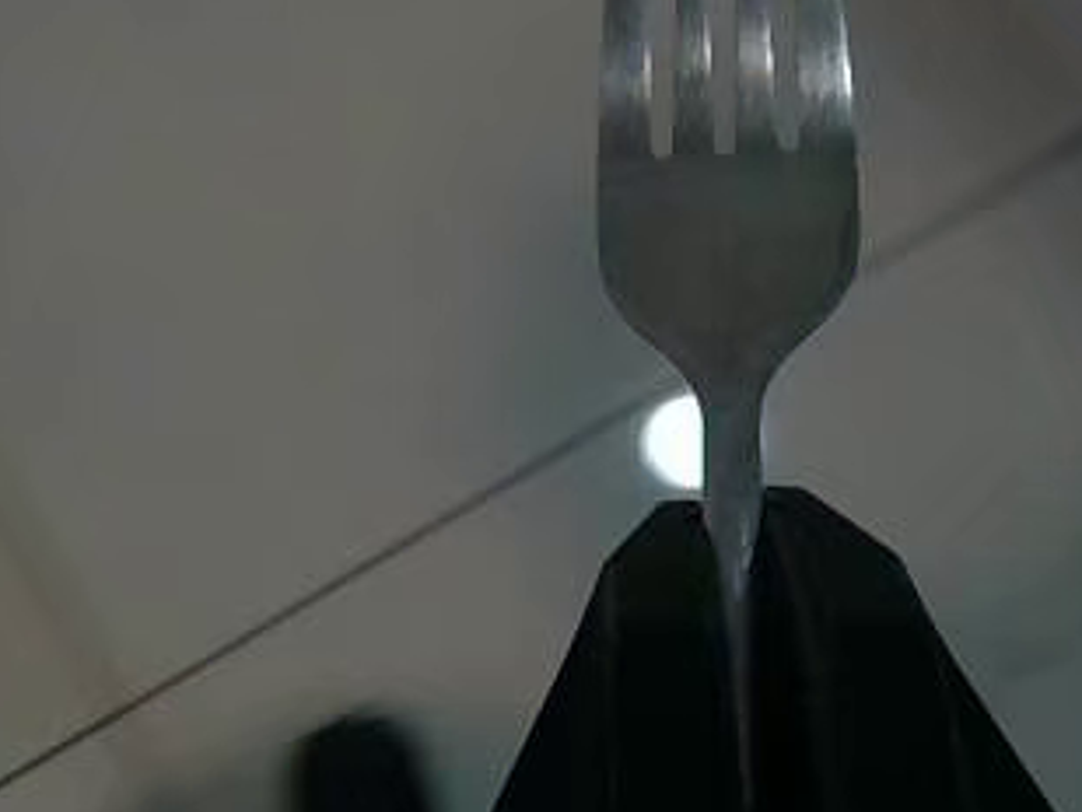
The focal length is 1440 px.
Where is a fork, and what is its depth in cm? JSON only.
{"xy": [730, 250], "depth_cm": 11.9}
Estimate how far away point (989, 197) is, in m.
0.828
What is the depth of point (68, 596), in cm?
71.3
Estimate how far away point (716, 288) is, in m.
0.119
